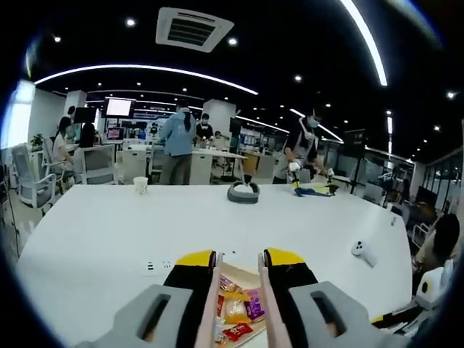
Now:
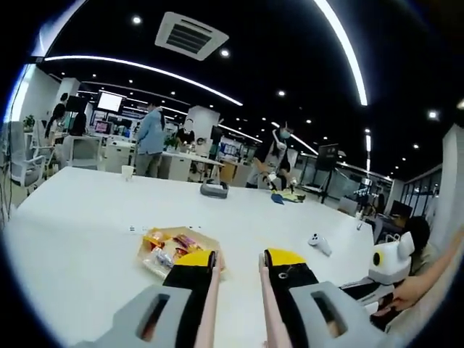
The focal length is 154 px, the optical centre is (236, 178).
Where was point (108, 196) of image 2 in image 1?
[120, 219]
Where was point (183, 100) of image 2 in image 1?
[196, 95]
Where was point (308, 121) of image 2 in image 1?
[327, 105]
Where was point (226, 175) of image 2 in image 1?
[249, 167]
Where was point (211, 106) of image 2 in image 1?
[226, 98]
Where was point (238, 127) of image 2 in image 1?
[256, 116]
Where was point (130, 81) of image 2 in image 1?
[138, 84]
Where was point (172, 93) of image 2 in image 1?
[184, 89]
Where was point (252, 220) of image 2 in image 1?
[290, 229]
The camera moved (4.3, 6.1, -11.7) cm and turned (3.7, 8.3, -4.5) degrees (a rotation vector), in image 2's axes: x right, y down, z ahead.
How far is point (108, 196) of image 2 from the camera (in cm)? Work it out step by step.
In image 1: (120, 219)
Lens distortion: too large to triangulate
Depth ≈ 45.2 cm
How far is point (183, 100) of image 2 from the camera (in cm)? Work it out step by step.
In image 1: (196, 95)
Lens distortion: too large to triangulate
Depth ≈ 492.1 cm
